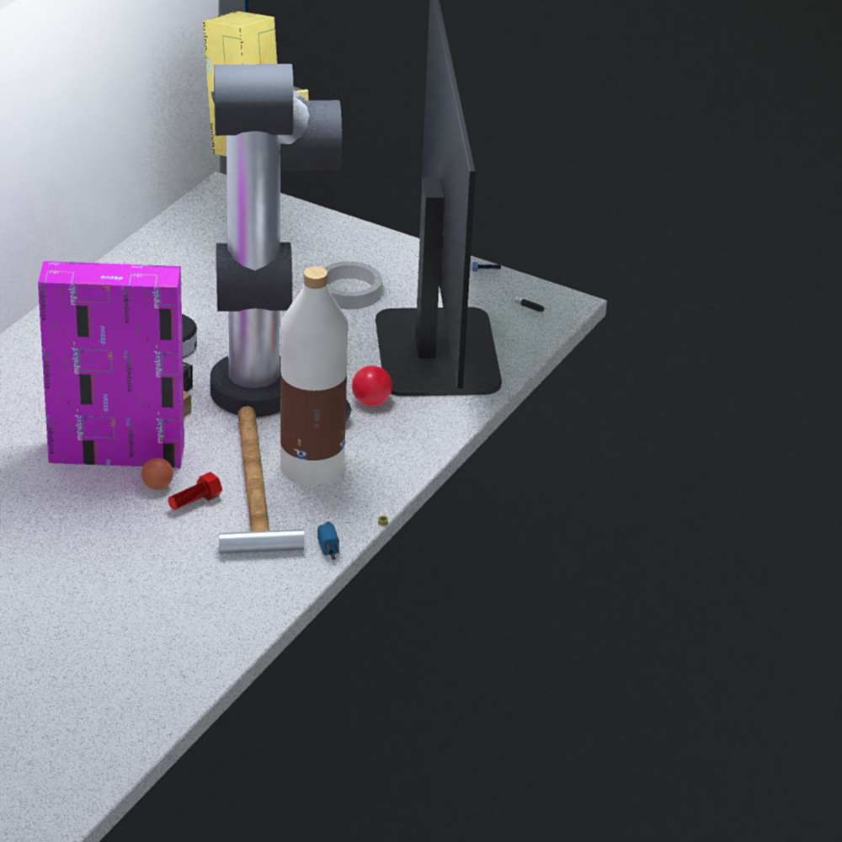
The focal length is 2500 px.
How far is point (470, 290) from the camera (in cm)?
380.3
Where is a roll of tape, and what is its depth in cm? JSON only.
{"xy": [357, 274], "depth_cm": 381.1}
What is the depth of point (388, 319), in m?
3.711
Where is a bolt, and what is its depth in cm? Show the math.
Position in the image: (198, 491)
Endpoints: (170, 505), (220, 480)
Span in pixels = √((220 − 170)² + (505 − 480)²) = 56 px
True span ≈ 7.7 cm
Depth = focal length × true span ÷ span in pixels = 2500 × 7.7 ÷ 56 = 343.8 cm
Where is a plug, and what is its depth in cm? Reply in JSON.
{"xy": [328, 540], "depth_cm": 325.0}
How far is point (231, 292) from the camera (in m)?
3.402
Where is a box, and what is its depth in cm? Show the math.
Position in the image: (112, 363)
Endpoints: (43, 365), (182, 363)
Span in pixels = √((182 − 43)² + (365 − 363)²) = 139 px
True span ≈ 18.4 cm
Depth = focal length × true span ÷ span in pixels = 2500 × 18.4 ÷ 139 = 330.9 cm
